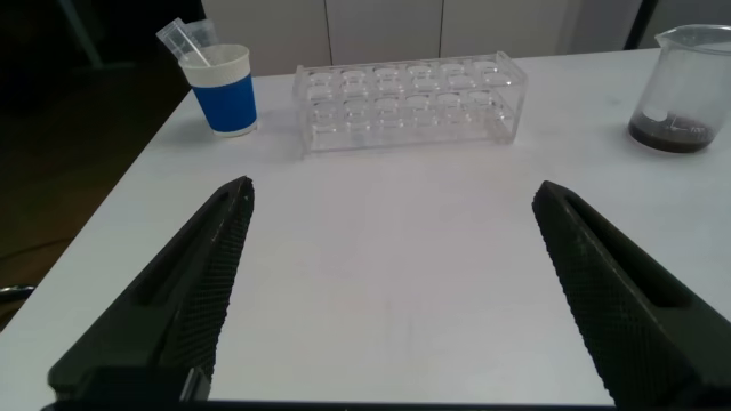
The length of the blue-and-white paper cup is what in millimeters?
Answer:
105
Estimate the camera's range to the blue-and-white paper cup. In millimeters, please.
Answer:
405
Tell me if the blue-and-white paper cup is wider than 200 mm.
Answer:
nope
